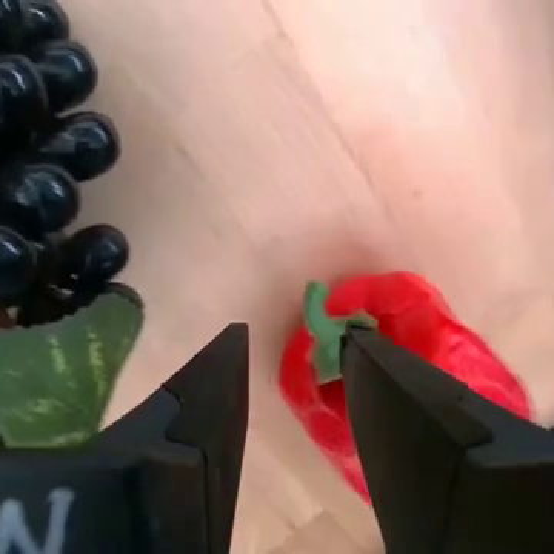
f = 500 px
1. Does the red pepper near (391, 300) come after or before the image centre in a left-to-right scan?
After.
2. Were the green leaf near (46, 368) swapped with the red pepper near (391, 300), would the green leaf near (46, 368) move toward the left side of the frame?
No.
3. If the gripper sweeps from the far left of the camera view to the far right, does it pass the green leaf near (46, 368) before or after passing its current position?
Before.
